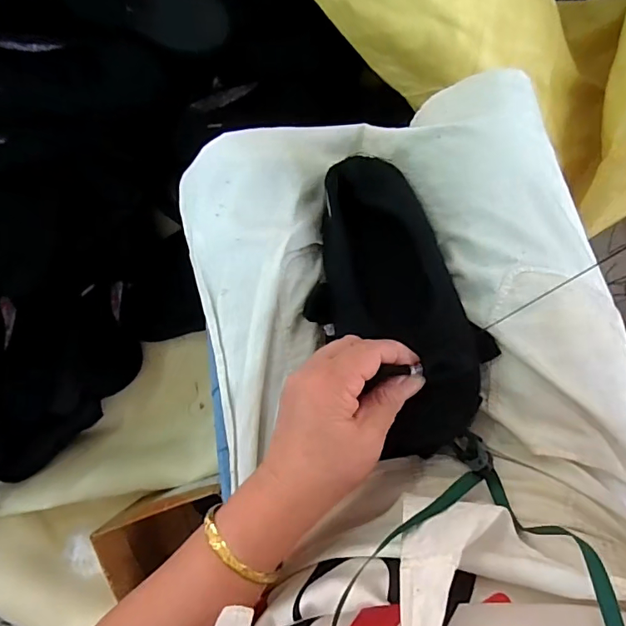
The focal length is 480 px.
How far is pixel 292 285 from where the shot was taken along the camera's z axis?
38.5 centimetres

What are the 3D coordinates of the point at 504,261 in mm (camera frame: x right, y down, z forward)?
(138, -37, 347)

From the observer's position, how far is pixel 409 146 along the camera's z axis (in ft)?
1.267

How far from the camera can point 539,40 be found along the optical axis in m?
0.522

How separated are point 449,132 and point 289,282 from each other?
16.3 cm

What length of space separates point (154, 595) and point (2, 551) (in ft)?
2.223

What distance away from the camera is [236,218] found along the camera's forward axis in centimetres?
38.0

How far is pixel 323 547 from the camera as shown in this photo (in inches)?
12.47

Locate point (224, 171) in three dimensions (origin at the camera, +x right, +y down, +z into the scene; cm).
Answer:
(-6.9, -11.1, 38.1)

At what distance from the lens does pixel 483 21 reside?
49.7cm

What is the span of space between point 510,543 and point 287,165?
307 millimetres

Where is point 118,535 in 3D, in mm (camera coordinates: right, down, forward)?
(-297, 341, 734)

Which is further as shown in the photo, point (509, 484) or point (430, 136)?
point (430, 136)

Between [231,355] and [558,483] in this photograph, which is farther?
[231,355]

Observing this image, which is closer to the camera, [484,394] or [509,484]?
[509,484]

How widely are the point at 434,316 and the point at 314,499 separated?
14.7 cm

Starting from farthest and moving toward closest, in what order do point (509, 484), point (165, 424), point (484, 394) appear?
point (165, 424)
point (484, 394)
point (509, 484)

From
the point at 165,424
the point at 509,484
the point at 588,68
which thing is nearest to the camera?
the point at 509,484

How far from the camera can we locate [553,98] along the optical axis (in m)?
0.552

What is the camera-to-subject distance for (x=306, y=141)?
0.421 meters

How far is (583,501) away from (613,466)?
41 millimetres

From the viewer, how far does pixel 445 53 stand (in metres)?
0.506

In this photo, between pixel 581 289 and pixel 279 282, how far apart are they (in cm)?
22.2
